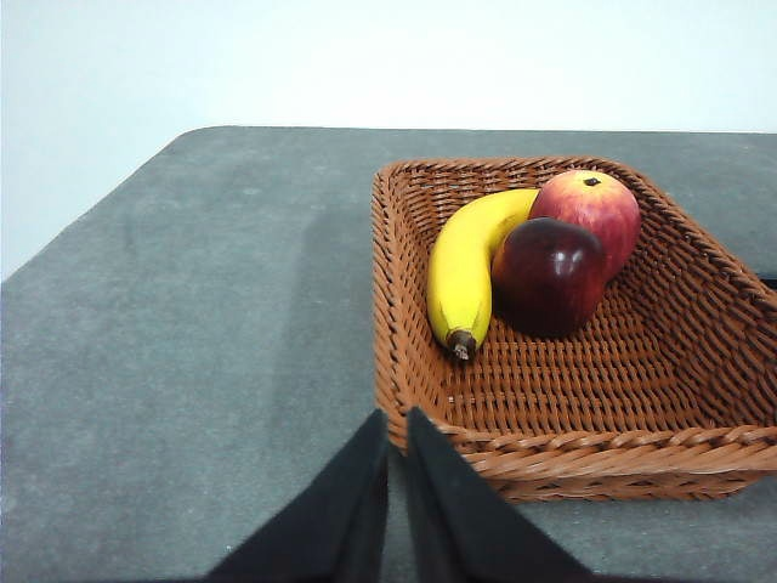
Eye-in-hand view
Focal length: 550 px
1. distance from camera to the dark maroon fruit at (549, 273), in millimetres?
295 millimetres
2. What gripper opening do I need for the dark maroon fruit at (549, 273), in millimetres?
62 millimetres
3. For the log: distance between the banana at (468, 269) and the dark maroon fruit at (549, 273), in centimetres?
4.6 centimetres
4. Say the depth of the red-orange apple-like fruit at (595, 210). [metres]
0.331 metres
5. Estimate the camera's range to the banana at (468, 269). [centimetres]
31.5 centimetres
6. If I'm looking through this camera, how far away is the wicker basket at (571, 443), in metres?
0.191 metres
